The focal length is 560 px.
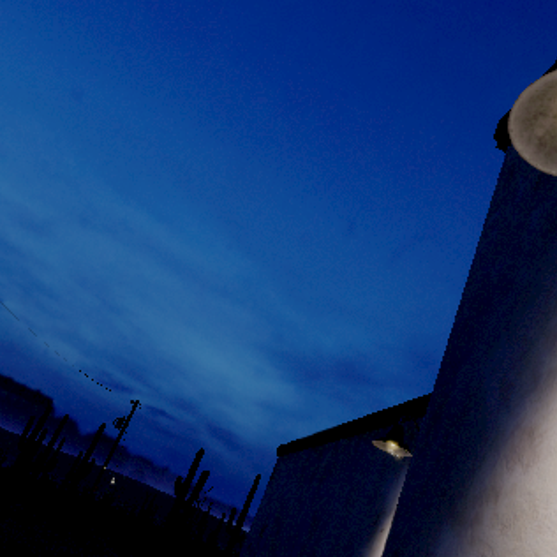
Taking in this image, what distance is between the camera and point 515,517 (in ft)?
6.30

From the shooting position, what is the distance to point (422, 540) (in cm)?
244

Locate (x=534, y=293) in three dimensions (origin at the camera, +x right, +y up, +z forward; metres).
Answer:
(1.22, -0.08, 2.60)

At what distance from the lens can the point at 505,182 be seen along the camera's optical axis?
366cm

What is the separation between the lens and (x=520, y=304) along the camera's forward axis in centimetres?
268

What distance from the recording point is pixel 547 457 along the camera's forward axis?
1929 millimetres

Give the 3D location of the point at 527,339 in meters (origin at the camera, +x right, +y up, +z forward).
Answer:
(1.13, -0.28, 2.46)

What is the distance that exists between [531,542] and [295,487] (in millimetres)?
9669

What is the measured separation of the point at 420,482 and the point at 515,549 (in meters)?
0.90

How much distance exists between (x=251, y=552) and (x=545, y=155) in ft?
38.4

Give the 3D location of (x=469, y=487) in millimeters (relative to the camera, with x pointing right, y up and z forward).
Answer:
(836, -907, 2292)

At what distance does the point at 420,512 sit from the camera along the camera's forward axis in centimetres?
258

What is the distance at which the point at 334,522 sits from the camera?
7975 mm

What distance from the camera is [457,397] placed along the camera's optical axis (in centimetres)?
281

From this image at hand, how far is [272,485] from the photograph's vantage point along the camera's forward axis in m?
12.7

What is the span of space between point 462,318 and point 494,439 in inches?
41.4
